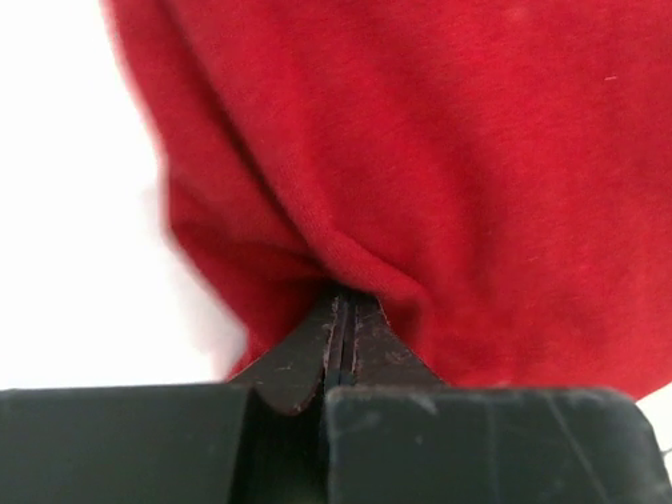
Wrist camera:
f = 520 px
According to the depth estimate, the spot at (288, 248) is 5 inches from the camera.
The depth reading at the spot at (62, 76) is 4 inches.
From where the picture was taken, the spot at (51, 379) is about 6 inches away.
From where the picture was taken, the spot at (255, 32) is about 4 inches away.
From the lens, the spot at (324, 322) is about 4 inches away.
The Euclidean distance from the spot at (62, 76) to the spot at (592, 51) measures 5 inches.
